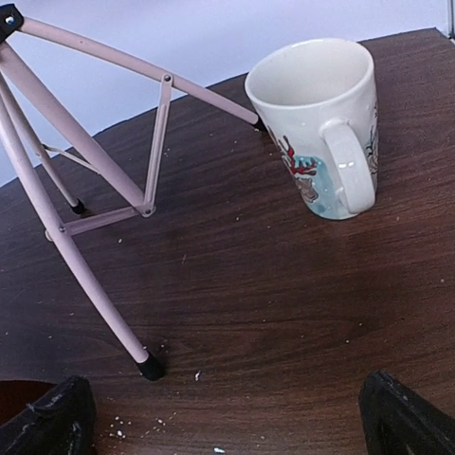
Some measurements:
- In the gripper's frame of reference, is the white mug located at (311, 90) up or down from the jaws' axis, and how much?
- 9.2 centimetres up.
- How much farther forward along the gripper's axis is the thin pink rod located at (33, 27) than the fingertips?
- 17.2 centimetres.
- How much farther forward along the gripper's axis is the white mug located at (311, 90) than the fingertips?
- 20.3 centimetres.
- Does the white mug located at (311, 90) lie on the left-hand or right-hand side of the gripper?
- Right.
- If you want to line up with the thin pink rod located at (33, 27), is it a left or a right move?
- Left.
